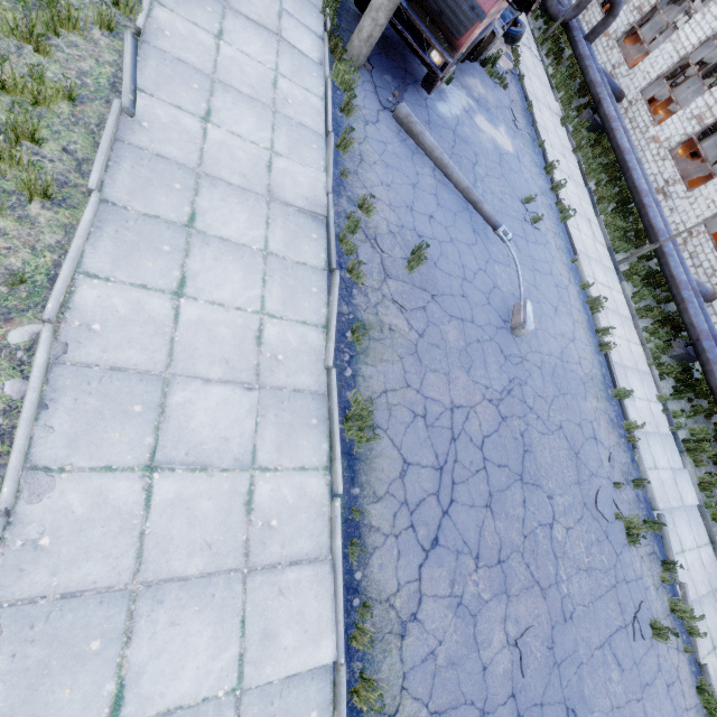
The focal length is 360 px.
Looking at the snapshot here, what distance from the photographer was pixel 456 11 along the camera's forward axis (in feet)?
23.2

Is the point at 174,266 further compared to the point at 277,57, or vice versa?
the point at 277,57

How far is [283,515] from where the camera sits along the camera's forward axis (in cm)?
412

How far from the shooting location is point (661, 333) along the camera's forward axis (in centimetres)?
1319

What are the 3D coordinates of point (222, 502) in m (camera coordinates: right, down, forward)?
(-1.45, 1.54, 3.83)

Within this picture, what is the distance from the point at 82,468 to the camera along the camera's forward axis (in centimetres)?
330

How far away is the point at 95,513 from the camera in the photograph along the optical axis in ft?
10.7

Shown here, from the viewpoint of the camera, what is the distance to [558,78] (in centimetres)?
1700

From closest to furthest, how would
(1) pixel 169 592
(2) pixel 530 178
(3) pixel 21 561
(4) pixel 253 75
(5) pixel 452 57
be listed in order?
1. (3) pixel 21 561
2. (1) pixel 169 592
3. (4) pixel 253 75
4. (5) pixel 452 57
5. (2) pixel 530 178

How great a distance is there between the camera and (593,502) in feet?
24.9

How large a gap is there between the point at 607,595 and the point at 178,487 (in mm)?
7978

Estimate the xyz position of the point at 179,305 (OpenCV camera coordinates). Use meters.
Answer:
(-2.13, -0.63, 4.27)

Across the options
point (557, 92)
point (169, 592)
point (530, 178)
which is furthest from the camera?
point (557, 92)

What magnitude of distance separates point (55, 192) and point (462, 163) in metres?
8.85

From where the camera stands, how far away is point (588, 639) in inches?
243

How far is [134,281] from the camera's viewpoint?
4078mm

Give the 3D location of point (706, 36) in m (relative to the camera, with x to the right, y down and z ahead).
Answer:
(17.03, -15.76, 17.55)

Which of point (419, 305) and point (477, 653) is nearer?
point (477, 653)

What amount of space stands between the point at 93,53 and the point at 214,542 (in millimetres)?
6341

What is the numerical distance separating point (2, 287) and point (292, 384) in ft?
9.92

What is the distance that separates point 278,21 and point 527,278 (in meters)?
7.79

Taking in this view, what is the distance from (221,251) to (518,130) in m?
12.6

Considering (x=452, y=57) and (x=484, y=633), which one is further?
(x=452, y=57)
